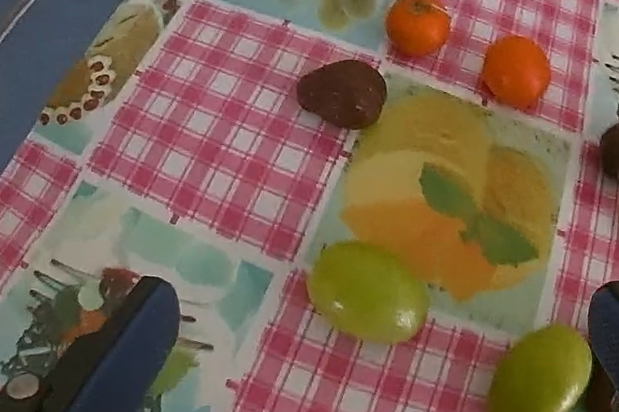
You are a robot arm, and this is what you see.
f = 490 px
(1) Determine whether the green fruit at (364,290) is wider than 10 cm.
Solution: No.
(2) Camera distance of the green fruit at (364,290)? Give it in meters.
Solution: 0.186 m.
